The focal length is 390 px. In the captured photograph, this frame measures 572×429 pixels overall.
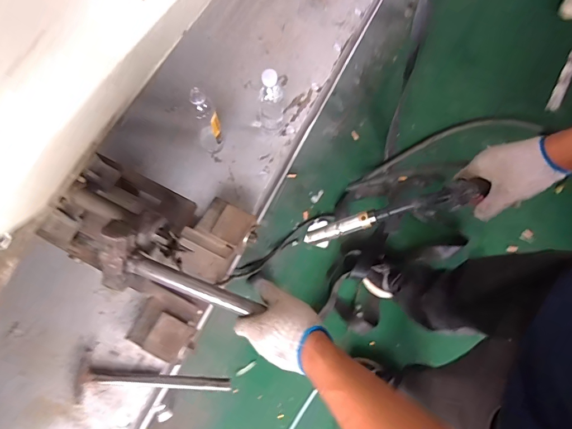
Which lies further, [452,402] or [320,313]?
[320,313]

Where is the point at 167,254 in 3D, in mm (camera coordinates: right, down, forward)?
(-181, 61, 603)

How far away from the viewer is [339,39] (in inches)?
42.73

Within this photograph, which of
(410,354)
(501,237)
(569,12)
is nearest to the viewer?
(410,354)

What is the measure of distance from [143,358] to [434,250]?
1010 mm

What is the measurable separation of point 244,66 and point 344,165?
2.056ft

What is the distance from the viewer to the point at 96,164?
2.167ft

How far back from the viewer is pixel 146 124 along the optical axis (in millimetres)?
993

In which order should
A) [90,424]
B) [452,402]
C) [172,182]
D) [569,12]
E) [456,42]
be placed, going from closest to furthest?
[452,402], [90,424], [172,182], [569,12], [456,42]

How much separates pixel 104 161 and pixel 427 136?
1263 millimetres

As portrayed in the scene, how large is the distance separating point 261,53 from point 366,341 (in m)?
0.934

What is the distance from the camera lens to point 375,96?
5.110 ft

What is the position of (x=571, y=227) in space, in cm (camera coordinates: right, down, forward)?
(97.9, 4.5, 135.5)

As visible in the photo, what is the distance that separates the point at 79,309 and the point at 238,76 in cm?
68.0

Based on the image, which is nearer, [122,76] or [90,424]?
[122,76]

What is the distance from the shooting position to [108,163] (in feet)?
2.218

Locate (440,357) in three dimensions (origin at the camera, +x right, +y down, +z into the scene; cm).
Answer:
(48.9, 45.4, 125.1)

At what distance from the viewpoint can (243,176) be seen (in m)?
0.947

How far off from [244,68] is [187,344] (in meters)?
0.707

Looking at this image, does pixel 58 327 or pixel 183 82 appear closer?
pixel 58 327

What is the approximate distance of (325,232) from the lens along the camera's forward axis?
58.1 cm

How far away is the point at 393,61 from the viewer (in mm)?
1551

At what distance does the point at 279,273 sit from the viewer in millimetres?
1375
